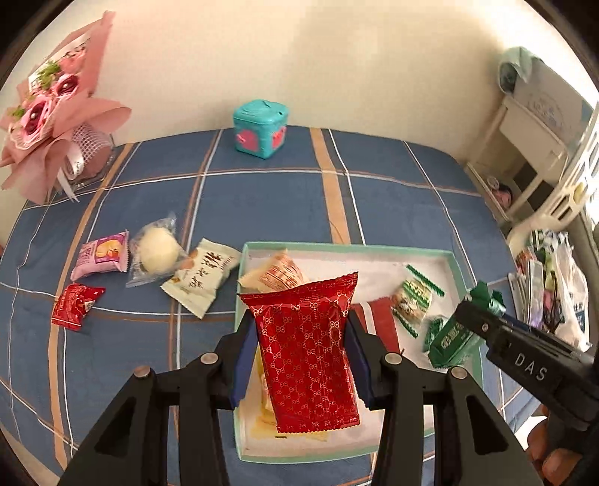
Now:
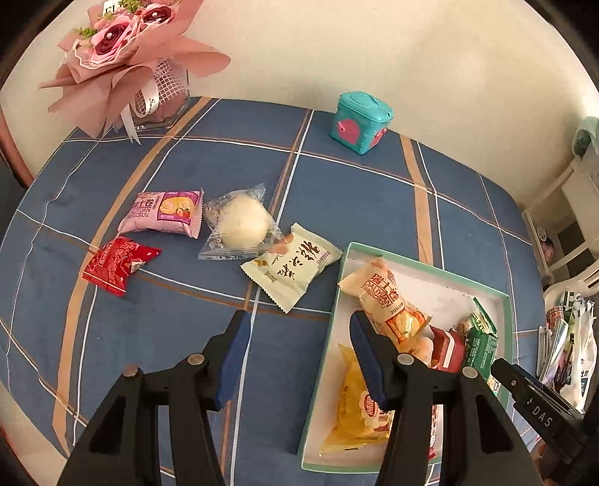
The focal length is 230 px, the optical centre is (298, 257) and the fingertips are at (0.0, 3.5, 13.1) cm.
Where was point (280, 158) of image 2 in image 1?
[189, 184]
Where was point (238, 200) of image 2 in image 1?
[148, 232]
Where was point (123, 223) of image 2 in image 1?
[73, 272]
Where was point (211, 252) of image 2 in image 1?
[135, 279]
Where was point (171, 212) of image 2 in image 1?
[103, 255]
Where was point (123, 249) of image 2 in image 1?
[74, 293]
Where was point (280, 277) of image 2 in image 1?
[191, 289]
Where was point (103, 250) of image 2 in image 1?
[61, 296]
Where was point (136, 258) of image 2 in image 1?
[87, 298]
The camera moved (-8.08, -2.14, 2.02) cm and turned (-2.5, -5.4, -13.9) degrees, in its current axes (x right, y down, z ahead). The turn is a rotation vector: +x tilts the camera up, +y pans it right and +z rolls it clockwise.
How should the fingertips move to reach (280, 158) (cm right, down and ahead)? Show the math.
Same point in image 1: (189, 184)
Lens distortion: too large to triangulate
Depth ≈ 30.8 cm
Right of the camera ≈ -2.5 cm
Down from the camera ≈ -14.1 cm
Offset = (right, down, depth) − fingertips = (-2.5, -14.1, 30.8) − (0.0, 3.5, 13.1) = (-2.5, -17.6, 17.7) cm
Between the fingers? no
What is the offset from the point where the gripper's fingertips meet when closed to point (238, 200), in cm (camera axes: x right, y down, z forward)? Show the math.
Same point in image 1: (148, 232)
Lens distortion: too large to triangulate
Depth ≈ 21.9 cm
Right of the camera ≈ -6.0 cm
Down from the camera ≈ -5.7 cm
Offset = (right, down, depth) − fingertips = (-6.0, -5.7, 21.9) − (0.0, 3.5, 13.1) = (-6.0, -9.2, 8.8) cm
Between the fingers? no
